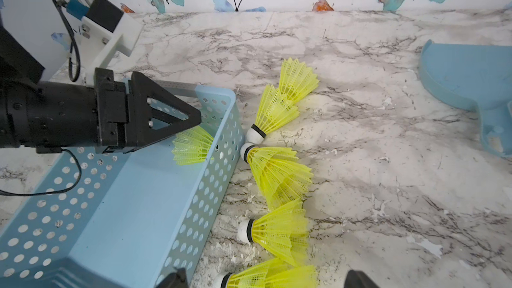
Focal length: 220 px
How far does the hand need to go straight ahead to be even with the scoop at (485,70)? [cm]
26.8 cm.
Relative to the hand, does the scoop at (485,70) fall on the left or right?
Right.
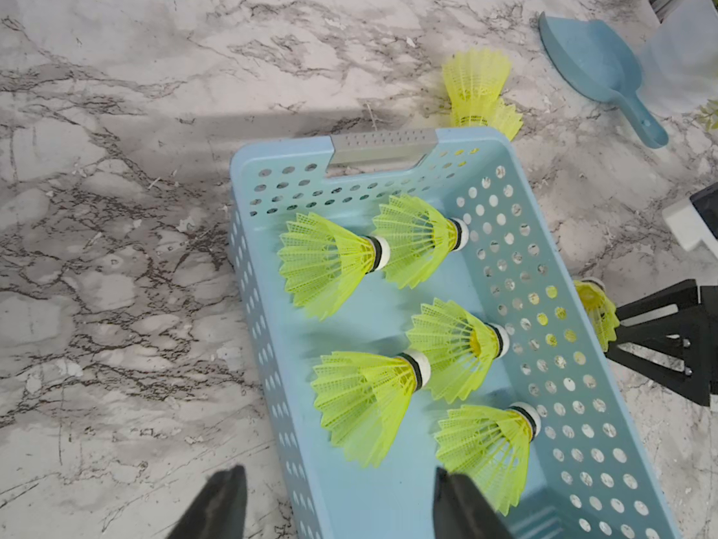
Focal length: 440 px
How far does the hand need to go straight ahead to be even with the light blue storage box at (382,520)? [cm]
10.9 cm.
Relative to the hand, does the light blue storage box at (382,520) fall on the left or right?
Right.
